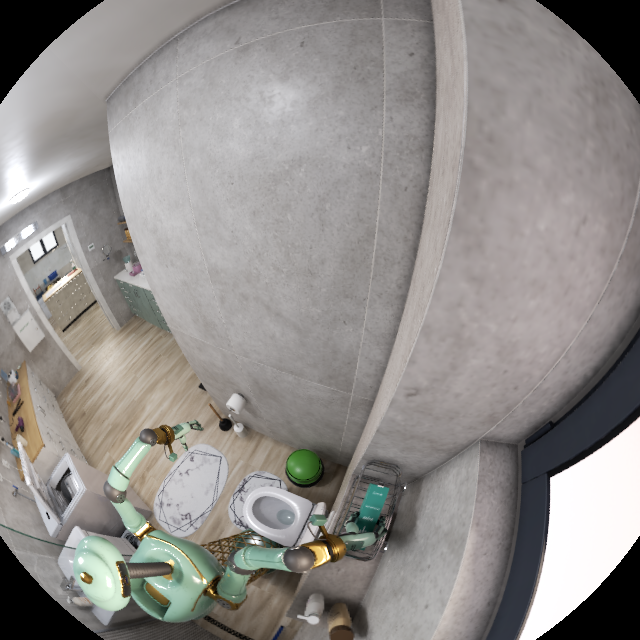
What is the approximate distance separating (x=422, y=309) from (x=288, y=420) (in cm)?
138.6

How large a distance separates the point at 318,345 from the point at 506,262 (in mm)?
699

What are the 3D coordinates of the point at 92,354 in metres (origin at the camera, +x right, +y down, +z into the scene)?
(-3.795, 0.575, 2.521)

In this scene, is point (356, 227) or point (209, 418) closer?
point (356, 227)

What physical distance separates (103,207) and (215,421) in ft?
11.601

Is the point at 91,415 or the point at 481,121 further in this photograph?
the point at 91,415

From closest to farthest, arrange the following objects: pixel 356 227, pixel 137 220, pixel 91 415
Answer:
pixel 356 227 < pixel 137 220 < pixel 91 415

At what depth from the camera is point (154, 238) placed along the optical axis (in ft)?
2.642

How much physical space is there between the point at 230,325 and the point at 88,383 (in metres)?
3.343

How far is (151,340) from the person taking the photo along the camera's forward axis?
9.250 feet

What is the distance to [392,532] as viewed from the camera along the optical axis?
492mm

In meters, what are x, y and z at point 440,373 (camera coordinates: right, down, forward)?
(0.150, 0.067, 0.258)

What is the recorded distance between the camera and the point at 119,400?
2009mm

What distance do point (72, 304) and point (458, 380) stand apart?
247.63 inches

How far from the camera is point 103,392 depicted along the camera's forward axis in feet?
6.720

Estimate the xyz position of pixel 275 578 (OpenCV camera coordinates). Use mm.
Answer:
(-330, 1915, 921)

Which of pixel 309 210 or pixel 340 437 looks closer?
pixel 309 210

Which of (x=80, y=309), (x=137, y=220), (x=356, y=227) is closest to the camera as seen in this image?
(x=356, y=227)

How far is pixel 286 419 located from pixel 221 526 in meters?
1.177

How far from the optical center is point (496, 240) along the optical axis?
0.477 ft

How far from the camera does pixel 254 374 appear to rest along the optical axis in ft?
3.812

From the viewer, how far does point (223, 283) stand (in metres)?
0.805

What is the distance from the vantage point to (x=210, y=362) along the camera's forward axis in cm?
132.0
